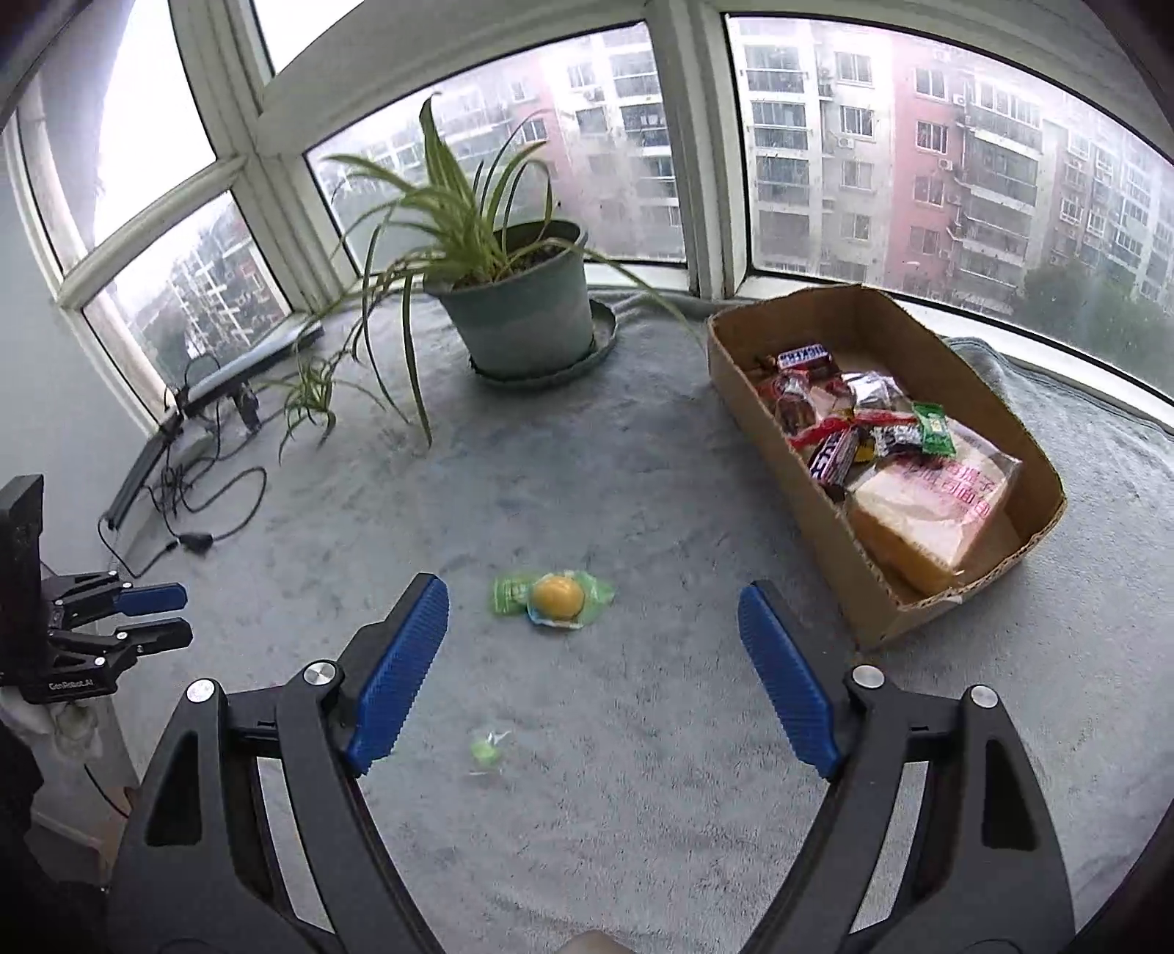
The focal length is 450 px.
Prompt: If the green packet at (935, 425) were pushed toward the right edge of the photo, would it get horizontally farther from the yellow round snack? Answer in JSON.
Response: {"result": "yes"}

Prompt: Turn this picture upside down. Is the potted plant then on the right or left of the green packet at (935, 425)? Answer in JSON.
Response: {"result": "right"}

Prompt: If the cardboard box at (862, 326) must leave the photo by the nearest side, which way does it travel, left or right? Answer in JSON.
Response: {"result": "right"}

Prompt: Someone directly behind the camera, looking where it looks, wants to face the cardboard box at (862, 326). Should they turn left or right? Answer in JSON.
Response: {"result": "right"}

